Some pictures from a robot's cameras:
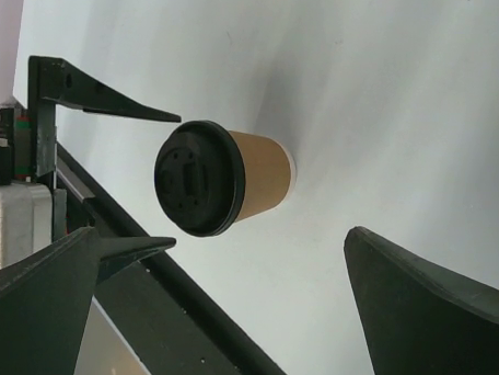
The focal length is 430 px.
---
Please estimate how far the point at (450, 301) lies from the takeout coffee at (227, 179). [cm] 22.2cm
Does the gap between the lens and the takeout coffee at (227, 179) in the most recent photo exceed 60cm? No
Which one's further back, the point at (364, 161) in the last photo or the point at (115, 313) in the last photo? The point at (115, 313) in the last photo
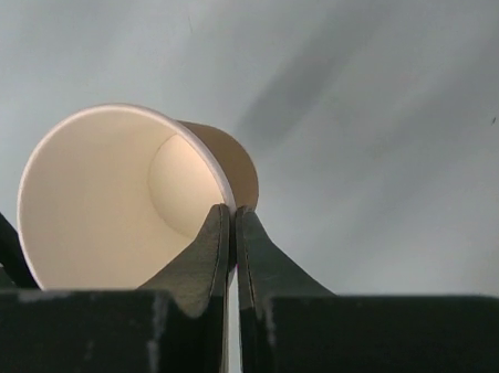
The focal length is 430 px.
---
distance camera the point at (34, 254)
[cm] 16.2cm
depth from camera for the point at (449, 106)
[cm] 25.8cm
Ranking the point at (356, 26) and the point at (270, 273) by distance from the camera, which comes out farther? The point at (356, 26)
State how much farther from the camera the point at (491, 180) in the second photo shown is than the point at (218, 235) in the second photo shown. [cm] 14.4cm
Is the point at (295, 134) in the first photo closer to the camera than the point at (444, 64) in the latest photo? No
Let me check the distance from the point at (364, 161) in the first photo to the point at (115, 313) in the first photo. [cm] 42.2cm
